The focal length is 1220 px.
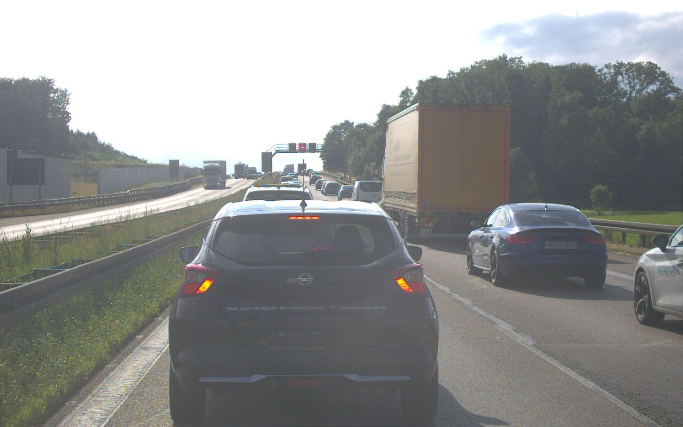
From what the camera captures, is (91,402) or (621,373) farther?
(621,373)

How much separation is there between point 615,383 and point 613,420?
5.25ft

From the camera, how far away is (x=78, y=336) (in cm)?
1124

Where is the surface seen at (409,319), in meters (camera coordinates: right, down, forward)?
(0.44, 0.69, 7.70)

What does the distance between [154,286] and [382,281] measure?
318 inches

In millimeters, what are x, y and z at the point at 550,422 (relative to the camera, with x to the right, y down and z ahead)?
(1413, 1415, 8144)

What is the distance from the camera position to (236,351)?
7448mm

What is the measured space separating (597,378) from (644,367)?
2.95ft

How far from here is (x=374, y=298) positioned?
7.65 m

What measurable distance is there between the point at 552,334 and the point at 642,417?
4.93m

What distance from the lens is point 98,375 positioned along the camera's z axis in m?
9.90

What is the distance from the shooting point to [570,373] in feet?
33.9

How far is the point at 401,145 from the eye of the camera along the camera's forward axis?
1323 inches

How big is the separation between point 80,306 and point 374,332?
5668mm

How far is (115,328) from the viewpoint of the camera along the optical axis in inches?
478

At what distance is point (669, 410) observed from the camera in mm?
8702

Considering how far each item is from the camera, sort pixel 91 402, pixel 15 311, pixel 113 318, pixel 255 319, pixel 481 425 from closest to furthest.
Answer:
pixel 255 319 → pixel 481 425 → pixel 91 402 → pixel 15 311 → pixel 113 318

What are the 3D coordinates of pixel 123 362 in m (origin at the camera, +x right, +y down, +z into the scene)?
(-1.94, 1.37, 10.95)

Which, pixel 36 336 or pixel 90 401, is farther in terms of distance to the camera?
pixel 36 336

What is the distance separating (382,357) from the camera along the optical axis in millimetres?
7540

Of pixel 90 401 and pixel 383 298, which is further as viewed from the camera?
pixel 90 401

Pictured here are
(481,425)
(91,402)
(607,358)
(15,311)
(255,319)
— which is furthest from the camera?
(607,358)

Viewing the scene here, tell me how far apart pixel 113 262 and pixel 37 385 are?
6.13m
